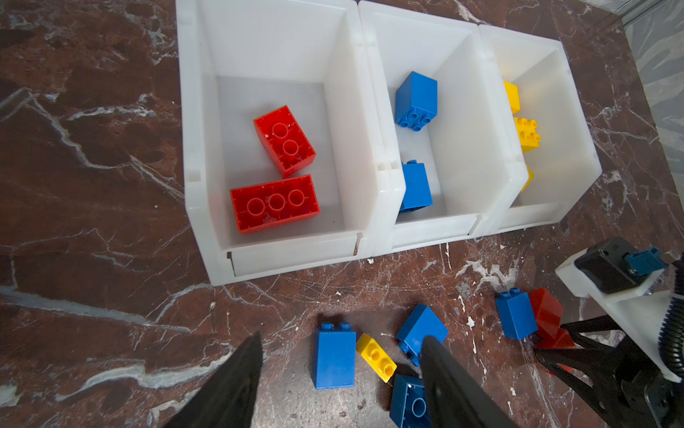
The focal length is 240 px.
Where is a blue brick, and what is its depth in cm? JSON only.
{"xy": [516, 314], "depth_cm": 25.2}
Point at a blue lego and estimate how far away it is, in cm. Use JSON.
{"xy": [416, 92], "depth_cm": 24.2}
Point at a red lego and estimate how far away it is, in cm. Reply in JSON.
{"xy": [283, 140], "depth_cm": 20.4}
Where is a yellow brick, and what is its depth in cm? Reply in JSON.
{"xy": [376, 357], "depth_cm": 19.4}
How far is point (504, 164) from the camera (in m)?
0.200
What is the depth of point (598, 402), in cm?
21.8
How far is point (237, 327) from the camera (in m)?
0.186
